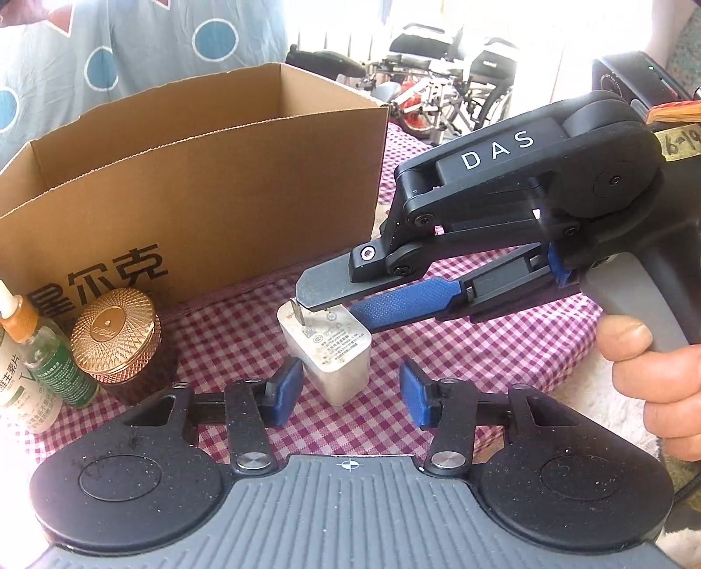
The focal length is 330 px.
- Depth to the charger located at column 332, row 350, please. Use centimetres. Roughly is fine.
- 15 centimetres
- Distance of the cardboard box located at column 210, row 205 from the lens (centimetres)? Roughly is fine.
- 17 centimetres
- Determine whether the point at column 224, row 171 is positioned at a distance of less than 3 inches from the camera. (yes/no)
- No
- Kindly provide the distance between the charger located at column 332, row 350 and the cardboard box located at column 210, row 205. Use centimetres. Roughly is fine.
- 10 centimetres
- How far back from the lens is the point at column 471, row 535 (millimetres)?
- 41 millimetres
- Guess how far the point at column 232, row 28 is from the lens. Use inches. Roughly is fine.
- 41 inches
